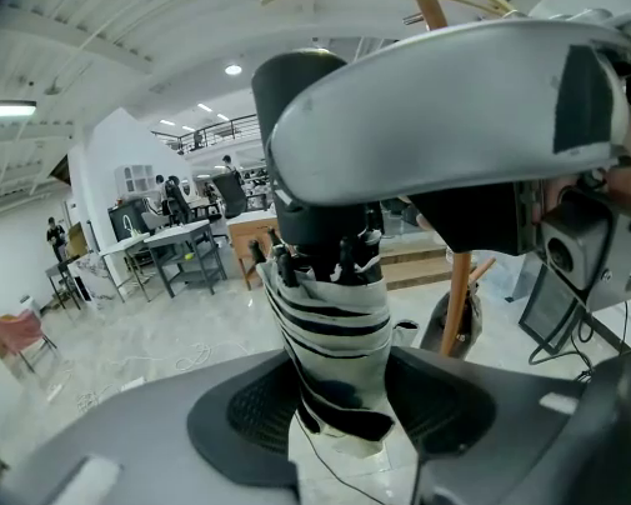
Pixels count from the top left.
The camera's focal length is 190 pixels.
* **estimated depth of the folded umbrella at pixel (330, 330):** 7 cm
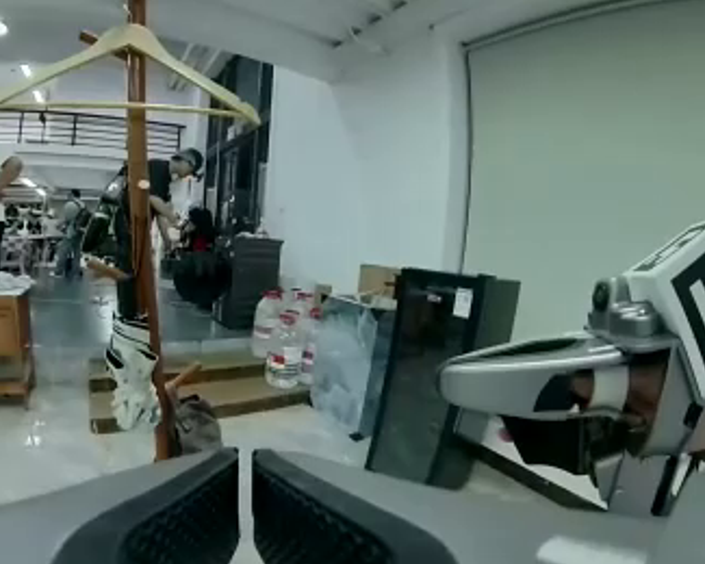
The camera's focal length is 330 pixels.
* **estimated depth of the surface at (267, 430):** 178 cm
